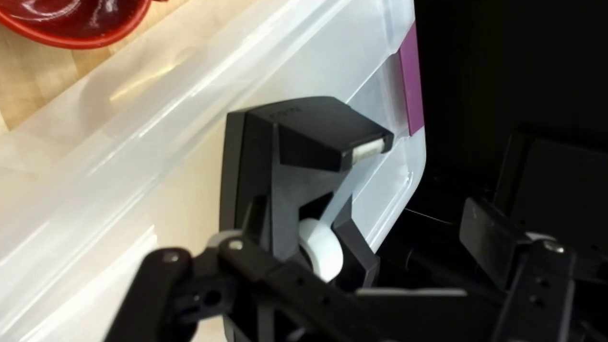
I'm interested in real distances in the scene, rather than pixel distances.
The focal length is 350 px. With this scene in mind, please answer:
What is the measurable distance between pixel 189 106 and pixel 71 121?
149 millimetres

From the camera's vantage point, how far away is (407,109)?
1.049ft

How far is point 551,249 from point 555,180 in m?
0.51

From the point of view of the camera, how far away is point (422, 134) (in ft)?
1.21

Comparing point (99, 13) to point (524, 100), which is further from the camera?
point (524, 100)

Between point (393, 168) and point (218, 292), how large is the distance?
0.27 meters

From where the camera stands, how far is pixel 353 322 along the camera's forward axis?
7.4 centimetres

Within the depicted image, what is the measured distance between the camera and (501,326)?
7.4 cm

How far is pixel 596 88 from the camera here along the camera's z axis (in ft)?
1.55

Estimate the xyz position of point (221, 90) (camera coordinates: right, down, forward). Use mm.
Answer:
(-40, -39, 168)

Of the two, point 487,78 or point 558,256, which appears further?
point 487,78

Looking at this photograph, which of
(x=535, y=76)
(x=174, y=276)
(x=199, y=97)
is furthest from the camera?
(x=535, y=76)

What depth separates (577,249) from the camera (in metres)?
0.54

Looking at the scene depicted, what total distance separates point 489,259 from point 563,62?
0.49 m

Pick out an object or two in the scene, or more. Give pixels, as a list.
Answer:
- black tape dispenser (303, 141)
- white roll (325, 251)

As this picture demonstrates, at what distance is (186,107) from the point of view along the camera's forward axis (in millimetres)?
156

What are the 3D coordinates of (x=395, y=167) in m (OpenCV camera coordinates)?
(0.092, -0.003, 0.353)

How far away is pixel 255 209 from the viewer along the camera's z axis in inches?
5.50
